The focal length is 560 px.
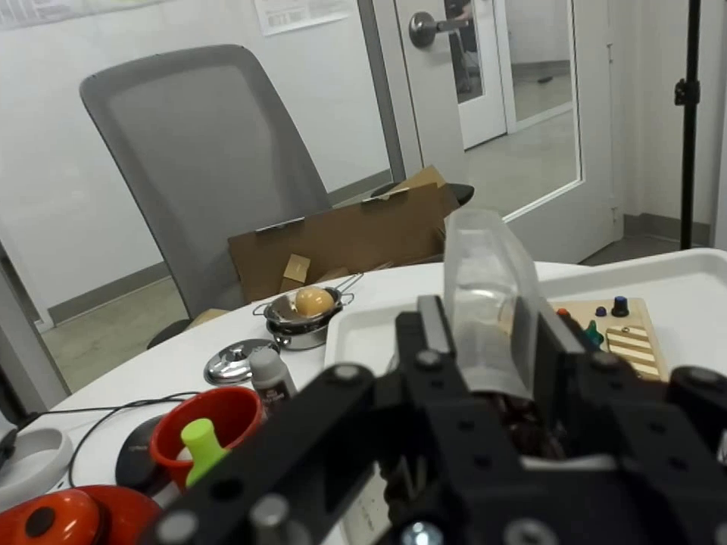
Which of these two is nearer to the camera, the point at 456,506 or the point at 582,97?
the point at 456,506

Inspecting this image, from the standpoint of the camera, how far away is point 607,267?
2.132 feet

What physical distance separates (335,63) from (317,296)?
1400mm

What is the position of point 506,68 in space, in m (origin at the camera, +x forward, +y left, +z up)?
(2.337, -0.604, 0.864)

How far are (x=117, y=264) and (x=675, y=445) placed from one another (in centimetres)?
214.5

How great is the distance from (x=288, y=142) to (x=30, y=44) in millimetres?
1049

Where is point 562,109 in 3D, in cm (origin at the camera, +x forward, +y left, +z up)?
(224.8, -81.0, 66.6)

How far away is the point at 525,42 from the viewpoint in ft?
7.608

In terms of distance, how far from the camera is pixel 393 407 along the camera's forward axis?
0.391ft

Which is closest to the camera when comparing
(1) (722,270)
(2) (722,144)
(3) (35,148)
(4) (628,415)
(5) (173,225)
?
(4) (628,415)

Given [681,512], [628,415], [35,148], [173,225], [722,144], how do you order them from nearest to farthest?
[681,512] < [628,415] < [173,225] < [35,148] < [722,144]

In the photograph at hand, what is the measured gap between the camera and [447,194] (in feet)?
3.570

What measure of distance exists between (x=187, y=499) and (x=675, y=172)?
247.9 cm

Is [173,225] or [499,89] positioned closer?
[173,225]

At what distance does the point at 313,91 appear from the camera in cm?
191.3

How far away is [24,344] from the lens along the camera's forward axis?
1.126 metres

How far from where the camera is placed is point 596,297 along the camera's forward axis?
0.639 meters

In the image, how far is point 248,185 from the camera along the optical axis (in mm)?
1166

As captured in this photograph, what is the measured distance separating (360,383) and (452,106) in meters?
1.749

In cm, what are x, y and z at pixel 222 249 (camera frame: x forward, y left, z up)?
(112.4, 28.3, 4.7)

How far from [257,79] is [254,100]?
5.2 centimetres

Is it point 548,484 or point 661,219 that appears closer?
point 548,484

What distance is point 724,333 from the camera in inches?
21.22
